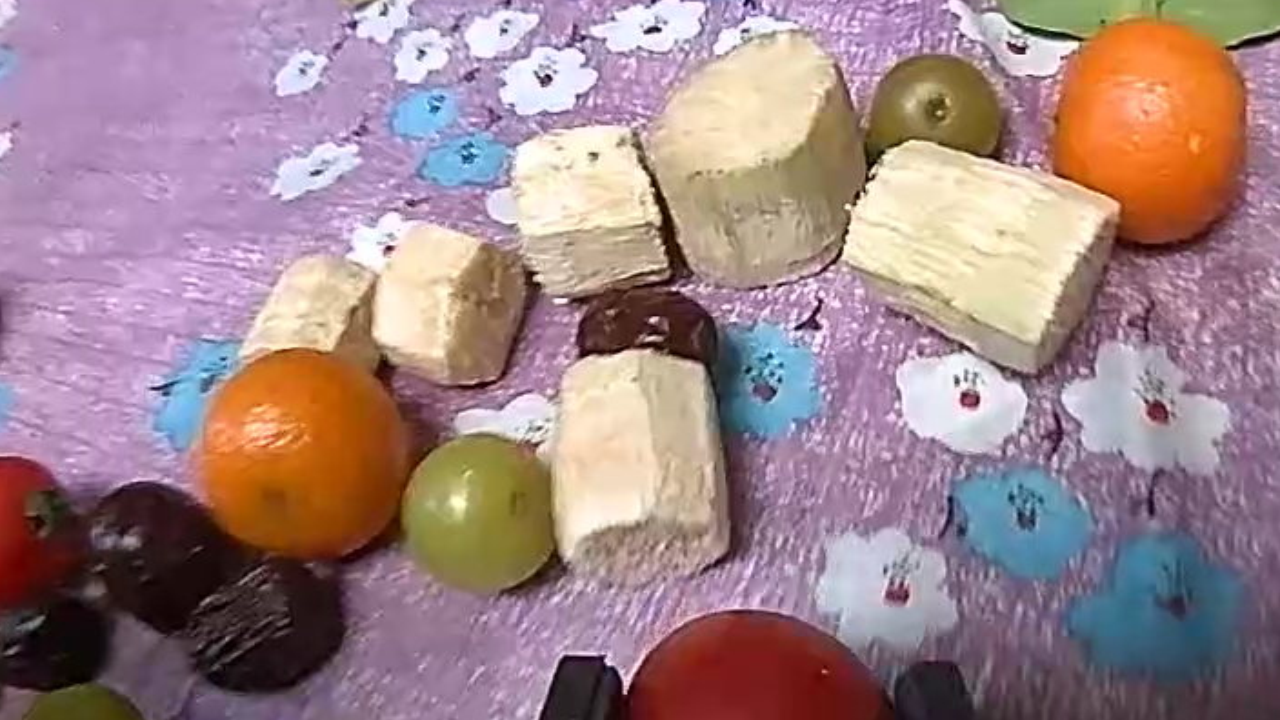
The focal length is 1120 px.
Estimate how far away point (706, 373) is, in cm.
16.7
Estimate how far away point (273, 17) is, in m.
0.31
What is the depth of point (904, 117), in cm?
18.4
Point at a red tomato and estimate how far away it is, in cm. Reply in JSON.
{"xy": [8, 535], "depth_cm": 18.0}
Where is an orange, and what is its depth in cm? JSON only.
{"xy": [1150, 117], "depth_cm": 15.9}
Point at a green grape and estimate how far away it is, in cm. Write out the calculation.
Pixel: (471, 519)
Edges: (478, 435), (478, 591)
Apparent size = 591 − 435 = 156 px
Actual size ≈ 2.4 cm
Depth = focal length × actual size / apparent size = 1120 × 2.4 / 156 = 17.2 cm
